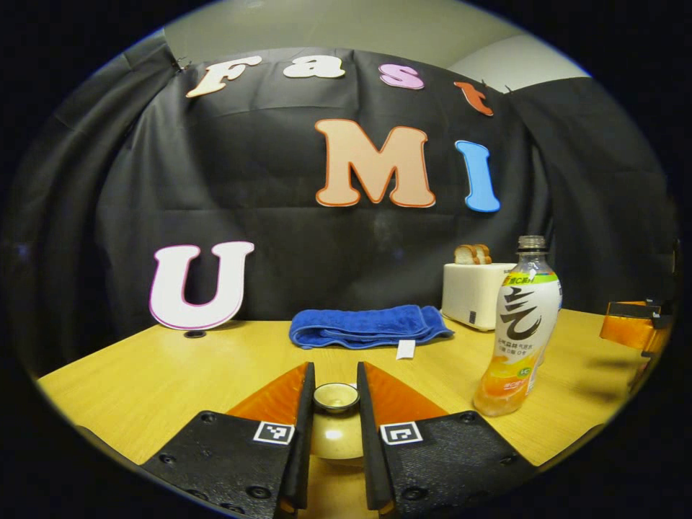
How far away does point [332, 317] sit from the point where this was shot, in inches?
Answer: 20 inches
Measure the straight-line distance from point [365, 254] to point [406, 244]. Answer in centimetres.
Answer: 14 centimetres
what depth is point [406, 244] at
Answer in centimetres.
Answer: 70 centimetres
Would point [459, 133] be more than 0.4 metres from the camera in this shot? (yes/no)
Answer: Yes
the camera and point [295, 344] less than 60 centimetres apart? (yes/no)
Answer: Yes
